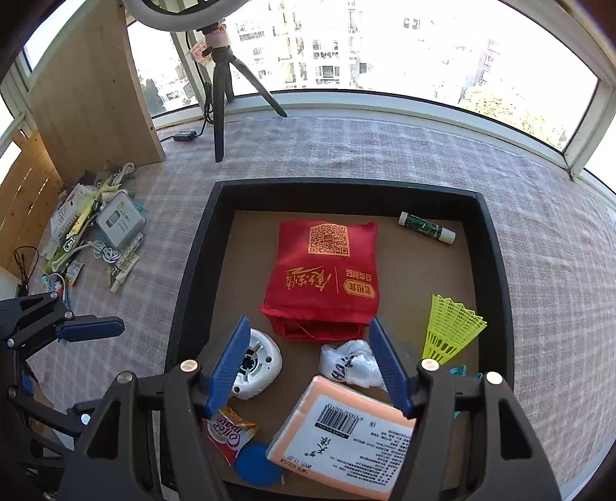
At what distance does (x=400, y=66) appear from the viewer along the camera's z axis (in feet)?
0.97

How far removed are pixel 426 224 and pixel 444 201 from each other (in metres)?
0.04

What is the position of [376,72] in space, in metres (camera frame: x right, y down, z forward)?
(0.123, -0.334, 0.321)

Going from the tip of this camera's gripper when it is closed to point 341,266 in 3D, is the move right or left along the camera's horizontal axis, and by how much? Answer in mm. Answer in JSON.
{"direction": "right", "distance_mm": 26}

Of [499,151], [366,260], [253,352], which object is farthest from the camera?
[499,151]

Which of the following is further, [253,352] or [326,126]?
[326,126]

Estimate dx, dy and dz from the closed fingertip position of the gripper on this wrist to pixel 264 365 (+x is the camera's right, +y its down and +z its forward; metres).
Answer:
(-0.035, 0.046, 0.037)

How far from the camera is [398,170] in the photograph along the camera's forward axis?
0.30 m

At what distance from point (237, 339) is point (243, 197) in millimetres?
205

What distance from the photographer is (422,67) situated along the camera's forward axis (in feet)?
0.94

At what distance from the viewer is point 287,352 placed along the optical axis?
210mm

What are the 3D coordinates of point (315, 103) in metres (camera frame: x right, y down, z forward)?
(0.013, -0.282, 0.371)

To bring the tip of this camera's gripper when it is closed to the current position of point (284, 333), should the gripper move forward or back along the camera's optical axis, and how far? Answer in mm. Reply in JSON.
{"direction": "forward", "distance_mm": 63}

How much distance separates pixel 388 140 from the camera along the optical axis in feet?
1.07

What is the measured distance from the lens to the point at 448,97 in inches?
12.63

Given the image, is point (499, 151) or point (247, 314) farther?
point (499, 151)

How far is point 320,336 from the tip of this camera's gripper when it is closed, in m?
0.07

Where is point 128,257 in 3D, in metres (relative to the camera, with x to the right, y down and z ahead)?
(-0.260, 0.001, 0.271)

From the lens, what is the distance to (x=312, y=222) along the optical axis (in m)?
0.23

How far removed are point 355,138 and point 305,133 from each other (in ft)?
0.26

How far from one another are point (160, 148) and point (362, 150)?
0.37 metres

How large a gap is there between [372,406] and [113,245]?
37.9cm

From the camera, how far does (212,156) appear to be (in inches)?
13.74

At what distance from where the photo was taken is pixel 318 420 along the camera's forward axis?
0.14 m

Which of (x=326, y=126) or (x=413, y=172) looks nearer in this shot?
(x=413, y=172)

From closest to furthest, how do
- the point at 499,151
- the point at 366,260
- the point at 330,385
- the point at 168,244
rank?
the point at 330,385
the point at 366,260
the point at 168,244
the point at 499,151

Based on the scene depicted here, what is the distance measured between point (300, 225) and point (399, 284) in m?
0.12
